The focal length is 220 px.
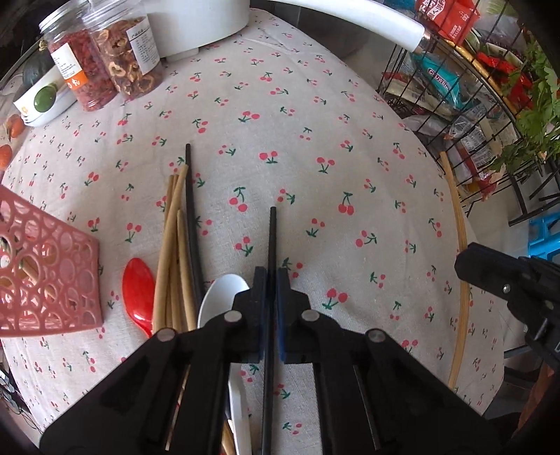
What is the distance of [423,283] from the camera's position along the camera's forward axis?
0.420 feet

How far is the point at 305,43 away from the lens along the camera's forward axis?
0.219m

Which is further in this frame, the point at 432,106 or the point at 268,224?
the point at 432,106

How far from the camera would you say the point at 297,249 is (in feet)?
0.440

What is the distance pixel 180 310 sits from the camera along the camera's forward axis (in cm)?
11.2

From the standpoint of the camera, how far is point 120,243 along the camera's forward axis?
126mm

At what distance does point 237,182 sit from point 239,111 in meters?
0.071

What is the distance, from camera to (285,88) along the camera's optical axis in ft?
0.597

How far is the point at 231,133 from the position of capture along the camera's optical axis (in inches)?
6.28

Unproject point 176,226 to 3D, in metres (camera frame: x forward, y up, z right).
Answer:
(0.129, -0.004, -0.060)

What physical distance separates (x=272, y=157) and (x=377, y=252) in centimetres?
10.2

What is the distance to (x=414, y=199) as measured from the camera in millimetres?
151

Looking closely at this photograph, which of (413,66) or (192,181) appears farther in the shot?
(413,66)

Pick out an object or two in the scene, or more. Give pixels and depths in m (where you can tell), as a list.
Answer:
- red spoon (139, 291): 0.111 m
- white spoon (218, 297): 0.107 m
- pink perforated utensil basket (46, 277)
- black chopstick (272, 238): 0.134 m
- bowl (42, 102)

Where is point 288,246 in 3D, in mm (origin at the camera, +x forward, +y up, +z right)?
(134, -17, 11)

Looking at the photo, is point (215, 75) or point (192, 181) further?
point (215, 75)

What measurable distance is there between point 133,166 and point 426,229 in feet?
0.796

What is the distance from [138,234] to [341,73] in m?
0.264
